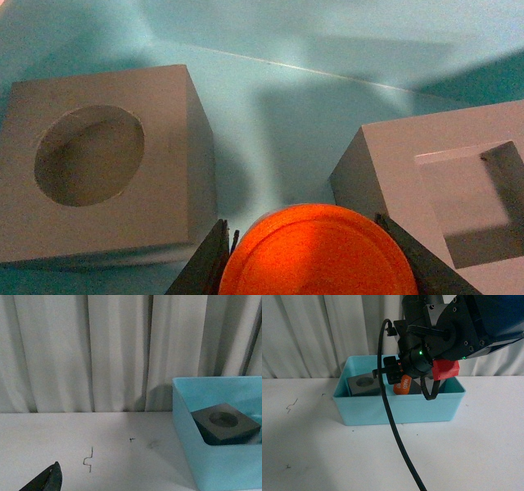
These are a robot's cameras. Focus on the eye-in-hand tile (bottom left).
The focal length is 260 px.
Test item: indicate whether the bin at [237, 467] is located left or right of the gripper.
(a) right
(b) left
a
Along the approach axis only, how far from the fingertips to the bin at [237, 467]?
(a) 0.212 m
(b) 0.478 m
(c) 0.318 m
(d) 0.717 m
a
